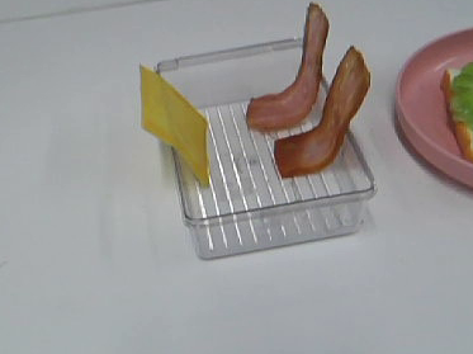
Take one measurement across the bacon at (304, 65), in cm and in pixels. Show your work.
Actual size ≈ 9.5 cm
Endpoints: (264, 131), (328, 27)
Size in pixels = √((328 − 264)² + (131 − 27)²) = 122 px
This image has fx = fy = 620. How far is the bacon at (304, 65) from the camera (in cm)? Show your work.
Depth = focal length × actual size ÷ size in pixels = 620 × 9.5 ÷ 122 = 48.3 cm
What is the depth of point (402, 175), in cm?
49.4
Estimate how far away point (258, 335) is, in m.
0.411
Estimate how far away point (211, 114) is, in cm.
55.7
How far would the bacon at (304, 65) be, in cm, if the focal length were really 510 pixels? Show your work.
Depth = focal length × actual size ÷ size in pixels = 510 × 9.5 ÷ 122 = 39.7 cm
